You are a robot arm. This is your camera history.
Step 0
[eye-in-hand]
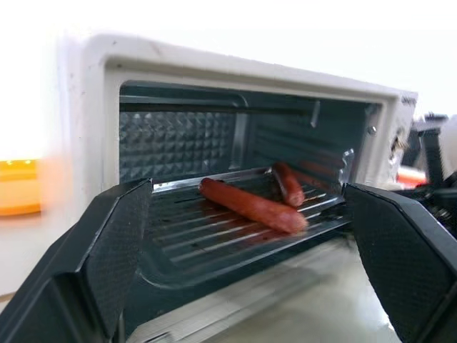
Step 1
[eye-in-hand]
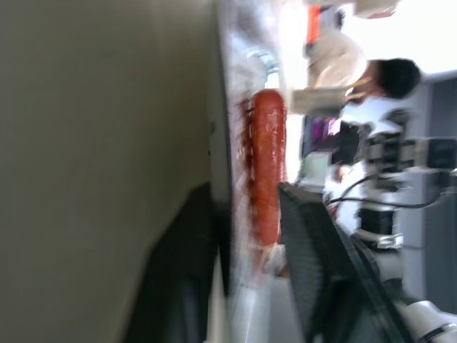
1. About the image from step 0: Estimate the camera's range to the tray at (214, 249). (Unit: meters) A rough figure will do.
Around 0.25 m.
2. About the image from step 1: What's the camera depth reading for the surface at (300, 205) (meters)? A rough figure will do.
Around 0.07 m.
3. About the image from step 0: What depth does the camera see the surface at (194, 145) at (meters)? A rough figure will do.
Around 0.43 m.
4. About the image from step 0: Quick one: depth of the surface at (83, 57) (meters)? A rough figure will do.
Around 0.11 m.
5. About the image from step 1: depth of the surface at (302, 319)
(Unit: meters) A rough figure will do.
Around 0.07 m.
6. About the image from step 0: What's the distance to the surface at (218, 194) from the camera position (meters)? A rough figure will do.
Around 0.33 m.
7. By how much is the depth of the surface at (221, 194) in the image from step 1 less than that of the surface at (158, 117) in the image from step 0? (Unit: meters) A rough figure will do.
0.31 m.
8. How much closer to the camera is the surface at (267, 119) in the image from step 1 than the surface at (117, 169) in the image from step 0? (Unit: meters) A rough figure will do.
0.03 m.
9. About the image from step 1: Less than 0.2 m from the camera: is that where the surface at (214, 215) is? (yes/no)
Yes.
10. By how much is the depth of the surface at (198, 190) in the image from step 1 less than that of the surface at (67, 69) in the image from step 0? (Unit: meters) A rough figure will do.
0.04 m.
